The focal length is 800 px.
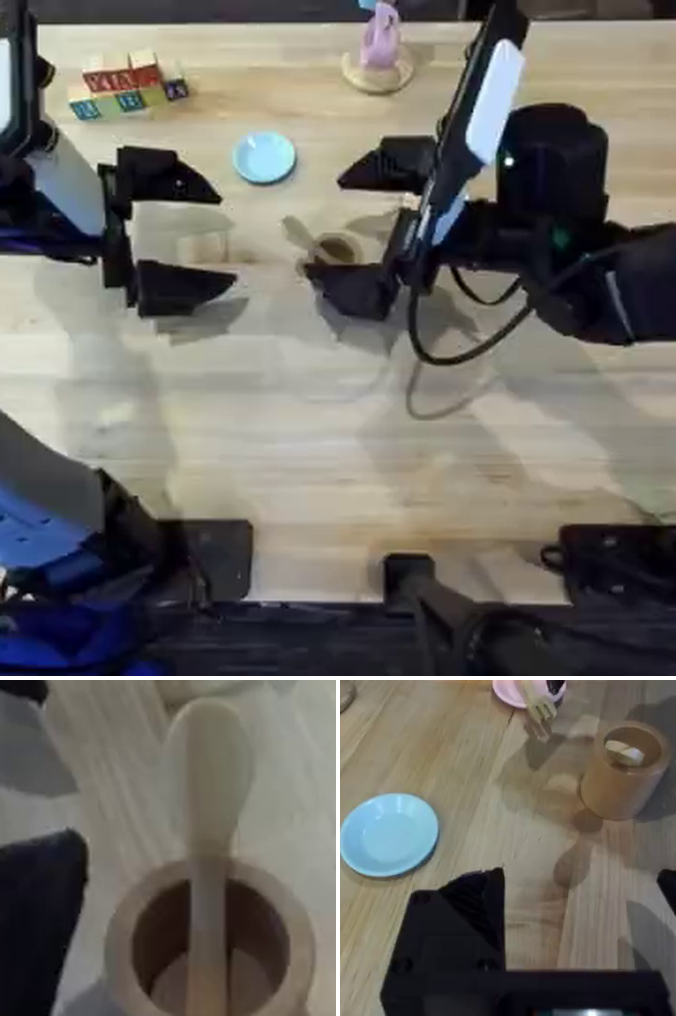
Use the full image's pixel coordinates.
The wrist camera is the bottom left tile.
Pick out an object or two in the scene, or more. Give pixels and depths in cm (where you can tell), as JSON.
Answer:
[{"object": "wooden cup", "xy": [142, 1006], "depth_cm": 21.6}, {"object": "spoon", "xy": [208, 853]}]

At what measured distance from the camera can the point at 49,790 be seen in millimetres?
319

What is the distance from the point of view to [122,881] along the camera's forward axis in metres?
0.298

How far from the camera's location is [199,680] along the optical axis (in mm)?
347

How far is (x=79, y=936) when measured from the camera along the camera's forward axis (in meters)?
0.287

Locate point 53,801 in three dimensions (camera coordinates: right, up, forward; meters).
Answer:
(-0.044, 0.019, 0.316)

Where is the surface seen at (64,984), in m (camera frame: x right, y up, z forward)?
(-0.034, -0.046, 0.279)

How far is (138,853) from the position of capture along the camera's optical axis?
30.4 cm

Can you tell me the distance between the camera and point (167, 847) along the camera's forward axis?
305 mm

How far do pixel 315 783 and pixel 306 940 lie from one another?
110 mm

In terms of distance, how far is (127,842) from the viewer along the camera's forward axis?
306 mm

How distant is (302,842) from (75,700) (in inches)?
4.53

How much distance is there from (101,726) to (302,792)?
88mm

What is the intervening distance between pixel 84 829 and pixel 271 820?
7.2 centimetres

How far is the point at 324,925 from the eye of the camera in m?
0.287
